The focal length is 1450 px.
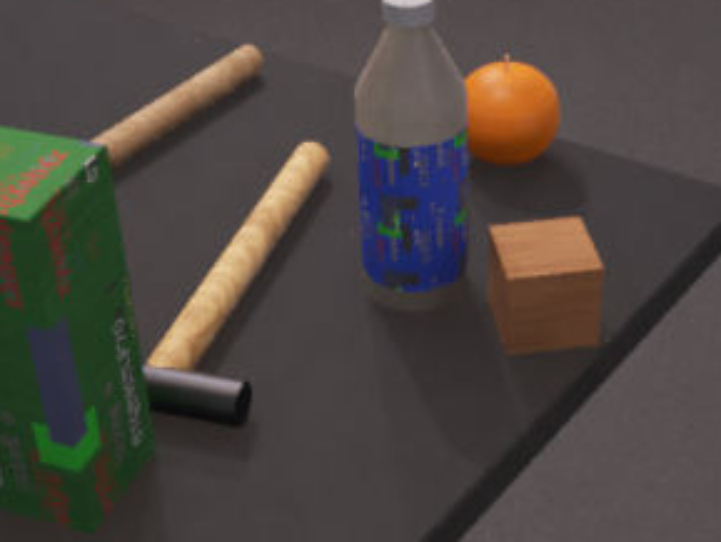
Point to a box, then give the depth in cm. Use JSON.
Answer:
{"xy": [33, 320], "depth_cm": 68.0}

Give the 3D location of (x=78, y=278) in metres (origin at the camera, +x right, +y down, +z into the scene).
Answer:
(-0.136, 0.004, 0.695)

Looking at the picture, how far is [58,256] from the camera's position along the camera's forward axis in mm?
674

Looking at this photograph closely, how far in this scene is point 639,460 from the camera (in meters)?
1.867

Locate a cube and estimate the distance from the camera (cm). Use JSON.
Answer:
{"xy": [545, 285], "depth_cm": 84.2}

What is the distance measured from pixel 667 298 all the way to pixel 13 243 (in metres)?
0.450

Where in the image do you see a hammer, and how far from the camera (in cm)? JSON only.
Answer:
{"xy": [220, 300], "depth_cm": 88.8}

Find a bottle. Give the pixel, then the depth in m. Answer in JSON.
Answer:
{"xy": [412, 161], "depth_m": 0.845}

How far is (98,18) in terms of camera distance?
128.6 centimetres

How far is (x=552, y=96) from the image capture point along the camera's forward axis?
1.019 meters

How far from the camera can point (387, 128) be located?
836mm

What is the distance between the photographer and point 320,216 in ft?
3.289

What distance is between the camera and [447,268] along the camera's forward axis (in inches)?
35.29

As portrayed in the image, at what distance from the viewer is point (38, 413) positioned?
71.7 cm

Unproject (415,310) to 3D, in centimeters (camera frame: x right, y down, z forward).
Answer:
(3.4, 2.5, 90.7)
